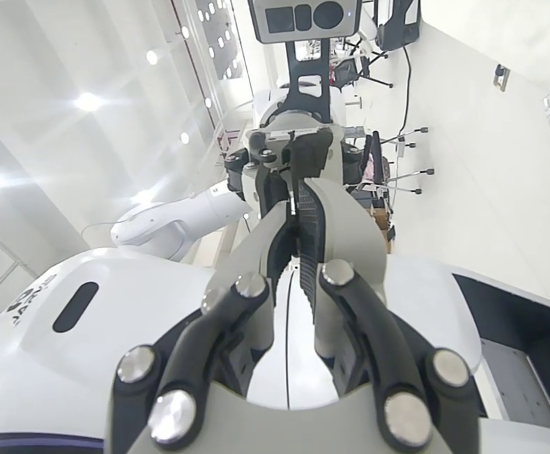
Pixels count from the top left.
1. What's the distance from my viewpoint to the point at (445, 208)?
234.3 centimetres
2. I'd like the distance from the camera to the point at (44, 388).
36.1 centimetres
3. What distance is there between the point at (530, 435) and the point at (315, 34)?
41.8 centimetres
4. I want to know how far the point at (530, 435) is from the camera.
31.3 centimetres
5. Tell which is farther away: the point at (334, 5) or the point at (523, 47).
the point at (523, 47)
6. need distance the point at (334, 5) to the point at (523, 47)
22.7 centimetres
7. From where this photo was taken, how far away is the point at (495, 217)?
163.4 centimetres
